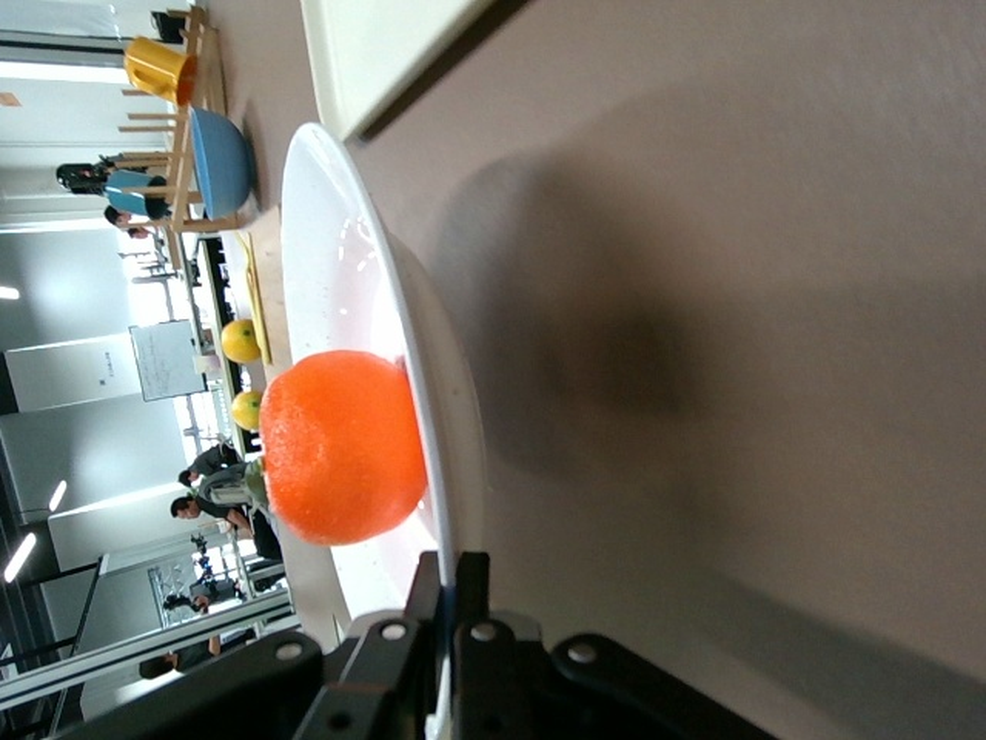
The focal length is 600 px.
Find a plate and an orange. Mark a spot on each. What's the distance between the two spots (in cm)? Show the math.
Plate: pixel (358, 289), depth ~ 25.9 cm
Orange: pixel (344, 458), depth ~ 18.5 cm
Difference across the image ~ 6.4 cm
Depth difference = 25.9 - 18.5 = 7.4 cm
Straight-line distance = sqrt(difference across the image**2 + depth difference**2) = sqrt(6.4**2 + 7.4**2) = 9.8 cm
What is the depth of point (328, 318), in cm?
27.6
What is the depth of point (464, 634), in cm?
11.7
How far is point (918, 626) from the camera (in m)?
0.11
